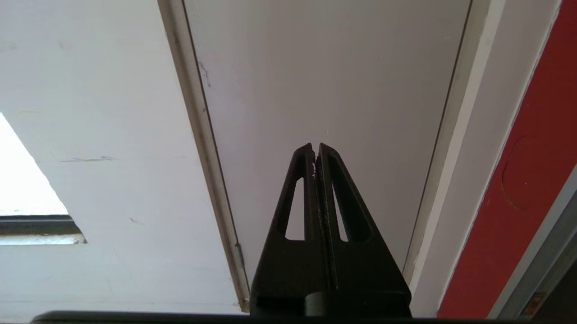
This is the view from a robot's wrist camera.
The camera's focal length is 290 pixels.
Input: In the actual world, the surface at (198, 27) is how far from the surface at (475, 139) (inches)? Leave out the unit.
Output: 23.8
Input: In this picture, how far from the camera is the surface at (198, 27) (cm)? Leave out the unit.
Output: 55.5
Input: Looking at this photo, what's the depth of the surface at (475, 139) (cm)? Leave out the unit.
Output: 61.1
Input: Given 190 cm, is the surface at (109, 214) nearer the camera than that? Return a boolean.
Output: true
